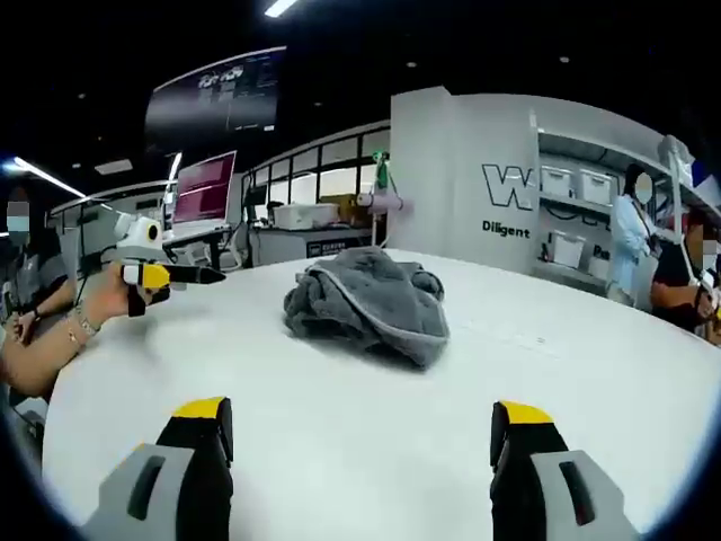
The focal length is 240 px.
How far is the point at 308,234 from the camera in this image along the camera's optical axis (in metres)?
2.096

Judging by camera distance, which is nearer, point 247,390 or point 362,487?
point 362,487

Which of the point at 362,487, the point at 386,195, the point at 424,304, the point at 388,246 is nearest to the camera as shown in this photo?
the point at 362,487

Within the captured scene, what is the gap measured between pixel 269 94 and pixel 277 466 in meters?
0.850

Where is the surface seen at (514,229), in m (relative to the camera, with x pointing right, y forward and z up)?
(1.576, 2.059, 0.622)

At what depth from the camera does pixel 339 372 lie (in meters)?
0.233

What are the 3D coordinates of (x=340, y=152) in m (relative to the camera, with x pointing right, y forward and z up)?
(-0.392, 3.748, 2.440)

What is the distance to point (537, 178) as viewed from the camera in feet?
4.306

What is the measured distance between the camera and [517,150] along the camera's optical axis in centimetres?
178.8

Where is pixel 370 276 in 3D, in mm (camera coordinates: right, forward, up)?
(10, 310, 16)

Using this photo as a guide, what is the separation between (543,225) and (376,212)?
1.752 meters

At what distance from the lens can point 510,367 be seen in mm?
236

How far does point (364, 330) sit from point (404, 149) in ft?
9.176

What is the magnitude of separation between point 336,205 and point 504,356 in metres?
2.611

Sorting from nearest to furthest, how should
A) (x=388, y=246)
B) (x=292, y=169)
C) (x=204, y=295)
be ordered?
(x=204, y=295)
(x=388, y=246)
(x=292, y=169)

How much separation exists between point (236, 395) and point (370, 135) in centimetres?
409.5

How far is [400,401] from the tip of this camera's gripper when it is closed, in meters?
0.083

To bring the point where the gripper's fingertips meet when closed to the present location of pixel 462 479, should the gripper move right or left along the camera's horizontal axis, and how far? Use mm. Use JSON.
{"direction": "right", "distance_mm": 55}

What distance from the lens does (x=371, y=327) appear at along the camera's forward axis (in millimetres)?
245

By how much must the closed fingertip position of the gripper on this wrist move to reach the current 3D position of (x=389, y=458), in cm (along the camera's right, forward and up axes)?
(0.7, 0.7, -6.2)

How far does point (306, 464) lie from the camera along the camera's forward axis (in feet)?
0.408

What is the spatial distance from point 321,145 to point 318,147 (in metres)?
0.088

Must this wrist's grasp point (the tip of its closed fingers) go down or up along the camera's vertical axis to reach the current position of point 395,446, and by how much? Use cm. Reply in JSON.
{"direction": "down", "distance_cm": 5.9}

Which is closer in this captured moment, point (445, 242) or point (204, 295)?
point (204, 295)

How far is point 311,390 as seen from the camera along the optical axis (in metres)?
0.203

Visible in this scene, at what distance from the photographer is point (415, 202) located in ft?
8.300

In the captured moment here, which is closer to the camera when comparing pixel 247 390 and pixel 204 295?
pixel 247 390
